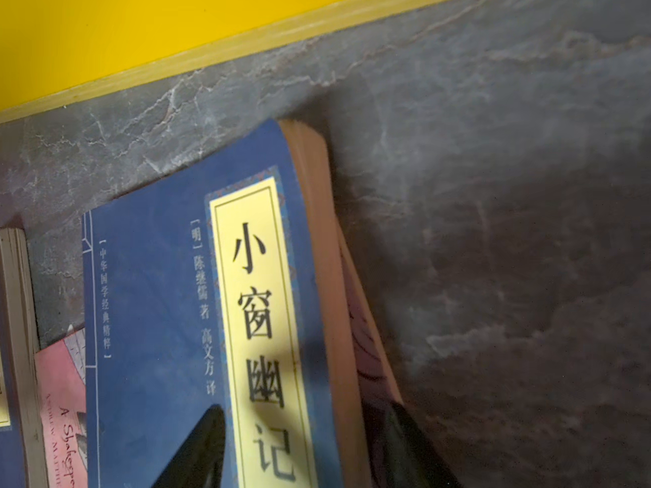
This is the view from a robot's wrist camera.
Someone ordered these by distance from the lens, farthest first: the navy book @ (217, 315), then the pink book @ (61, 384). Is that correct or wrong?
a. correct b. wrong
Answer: b.
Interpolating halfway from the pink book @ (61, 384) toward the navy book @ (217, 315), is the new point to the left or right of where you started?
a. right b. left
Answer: a.
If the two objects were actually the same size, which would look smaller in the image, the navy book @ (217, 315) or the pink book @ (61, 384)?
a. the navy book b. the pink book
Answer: b.
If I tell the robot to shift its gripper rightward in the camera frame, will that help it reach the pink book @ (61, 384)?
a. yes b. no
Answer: b.
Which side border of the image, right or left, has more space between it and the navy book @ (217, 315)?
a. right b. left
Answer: a.
